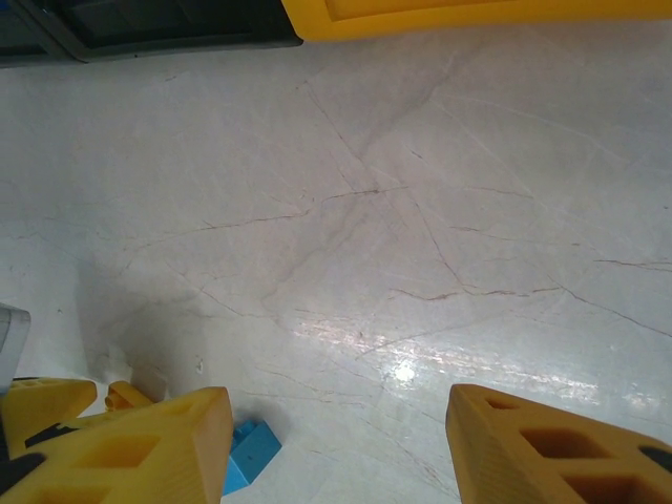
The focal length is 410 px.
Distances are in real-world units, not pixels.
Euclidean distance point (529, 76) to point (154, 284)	22.7 centimeters
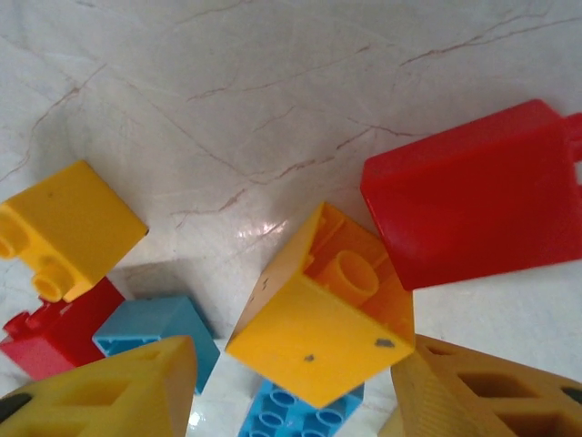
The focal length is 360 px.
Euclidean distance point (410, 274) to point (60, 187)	9.9 centimeters
